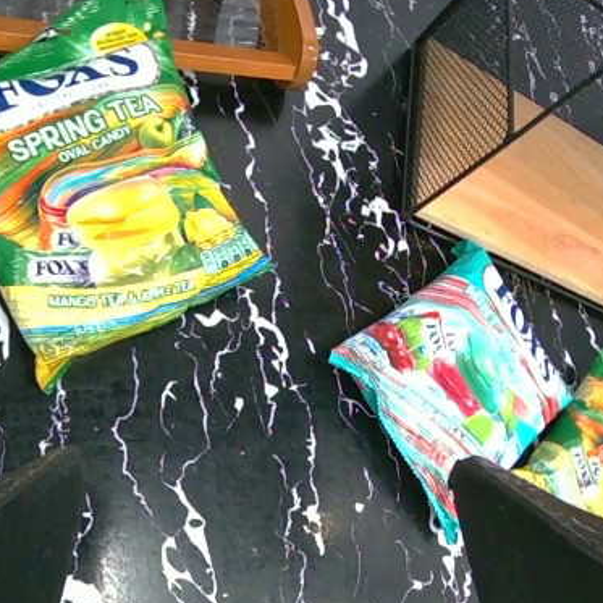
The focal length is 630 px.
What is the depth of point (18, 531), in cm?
10.7
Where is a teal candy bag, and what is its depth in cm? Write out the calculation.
Position in the image: (456, 375)
Edge pixels: (405, 303), (513, 464)
Size in pixels = sqrt((513 - 405)^2 + (464 - 303)^2) = 194 px
True size ≈ 12.3 cm
Depth = focal length * true size / size in pixels = 630 * 12.3 / 194 = 39.9 cm
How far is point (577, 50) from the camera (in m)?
0.59
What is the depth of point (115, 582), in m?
0.28
